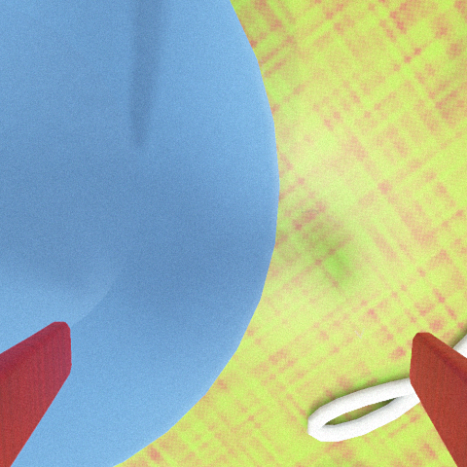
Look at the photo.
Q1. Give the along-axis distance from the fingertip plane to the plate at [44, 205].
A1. 0.045 m

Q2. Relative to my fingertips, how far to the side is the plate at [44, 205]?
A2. 0.071 m to the left

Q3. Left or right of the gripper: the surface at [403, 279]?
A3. Right

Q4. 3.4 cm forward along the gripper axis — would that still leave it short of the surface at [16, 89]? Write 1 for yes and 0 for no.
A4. 1

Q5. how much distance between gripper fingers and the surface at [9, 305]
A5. 0.097 m

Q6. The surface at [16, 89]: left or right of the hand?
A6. Left

